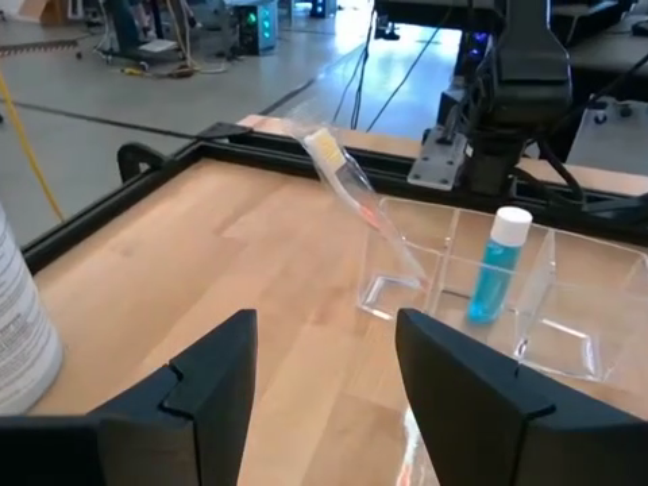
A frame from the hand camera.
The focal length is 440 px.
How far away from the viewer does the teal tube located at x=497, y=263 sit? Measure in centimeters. Around 32.4 centimetres
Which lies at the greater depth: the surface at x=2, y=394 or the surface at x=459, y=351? The surface at x=2, y=394
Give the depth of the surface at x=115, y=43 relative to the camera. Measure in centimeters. Around 409.7 centimetres
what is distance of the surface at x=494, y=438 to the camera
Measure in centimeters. Around 6.8 centimetres
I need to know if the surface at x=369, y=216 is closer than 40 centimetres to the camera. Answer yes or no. Yes
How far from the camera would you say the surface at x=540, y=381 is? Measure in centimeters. Around 7.1 centimetres
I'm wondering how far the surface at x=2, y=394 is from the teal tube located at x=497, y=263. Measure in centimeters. Around 33.7 centimetres
